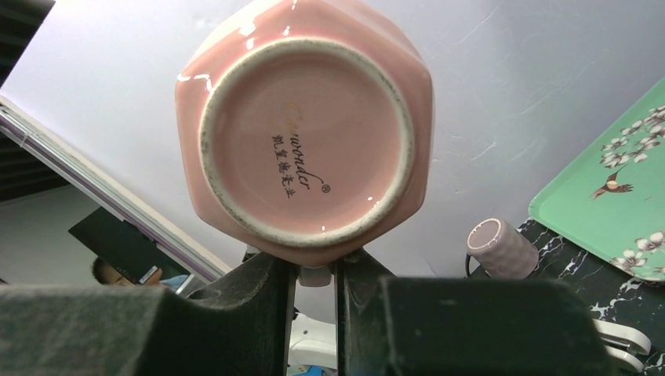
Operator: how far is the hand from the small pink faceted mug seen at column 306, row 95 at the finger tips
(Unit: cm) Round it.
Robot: 8 centimeters
